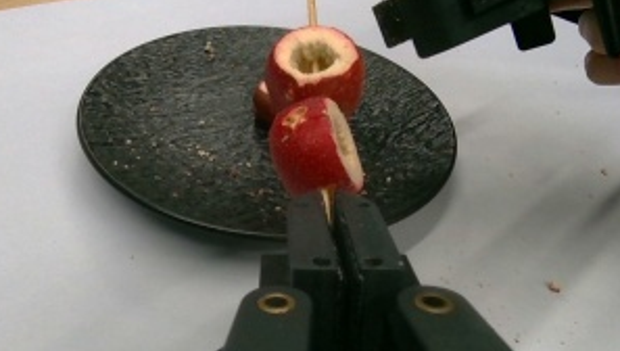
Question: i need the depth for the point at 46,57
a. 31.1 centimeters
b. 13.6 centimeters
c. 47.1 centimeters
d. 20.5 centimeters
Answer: a

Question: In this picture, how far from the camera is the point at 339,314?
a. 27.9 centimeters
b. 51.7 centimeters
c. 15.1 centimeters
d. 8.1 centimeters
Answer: d

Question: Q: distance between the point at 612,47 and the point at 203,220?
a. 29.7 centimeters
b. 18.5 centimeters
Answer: b

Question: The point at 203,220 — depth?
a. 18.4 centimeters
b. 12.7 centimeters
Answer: a

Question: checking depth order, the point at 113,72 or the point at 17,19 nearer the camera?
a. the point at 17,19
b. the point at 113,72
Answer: b

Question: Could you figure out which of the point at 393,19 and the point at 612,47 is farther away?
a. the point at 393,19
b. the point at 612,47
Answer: a

